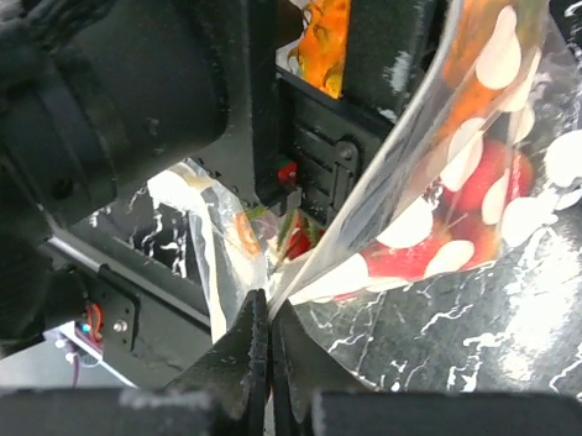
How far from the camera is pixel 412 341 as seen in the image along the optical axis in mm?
356

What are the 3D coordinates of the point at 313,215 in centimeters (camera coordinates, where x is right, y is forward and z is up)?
(0.8, 16.9, 0.1)

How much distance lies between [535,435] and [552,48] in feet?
0.960

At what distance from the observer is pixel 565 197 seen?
288 mm

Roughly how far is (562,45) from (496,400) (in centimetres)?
29.7

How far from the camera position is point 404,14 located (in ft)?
0.368

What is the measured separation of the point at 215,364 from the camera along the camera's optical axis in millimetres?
90

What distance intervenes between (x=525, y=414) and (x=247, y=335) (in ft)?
0.259

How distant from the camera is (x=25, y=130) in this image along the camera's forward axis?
106mm

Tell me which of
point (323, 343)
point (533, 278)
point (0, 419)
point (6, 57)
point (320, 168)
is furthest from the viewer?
point (323, 343)

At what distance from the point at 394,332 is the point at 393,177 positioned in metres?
0.241

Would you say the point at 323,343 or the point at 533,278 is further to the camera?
the point at 323,343

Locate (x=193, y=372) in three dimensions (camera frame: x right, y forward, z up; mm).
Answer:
(-18, 86, -28)

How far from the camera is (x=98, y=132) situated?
0.114 meters

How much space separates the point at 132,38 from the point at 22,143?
0.118 ft

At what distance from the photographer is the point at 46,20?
0.358 ft

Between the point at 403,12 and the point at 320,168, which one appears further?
the point at 320,168

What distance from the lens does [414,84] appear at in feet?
0.410

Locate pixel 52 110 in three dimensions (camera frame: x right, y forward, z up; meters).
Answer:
(-0.054, 0.108, 0.024)

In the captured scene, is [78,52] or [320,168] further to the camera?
[320,168]

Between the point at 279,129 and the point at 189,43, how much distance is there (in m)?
0.042

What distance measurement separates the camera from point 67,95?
0.109m

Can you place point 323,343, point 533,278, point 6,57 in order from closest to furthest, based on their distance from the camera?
point 6,57 < point 533,278 < point 323,343
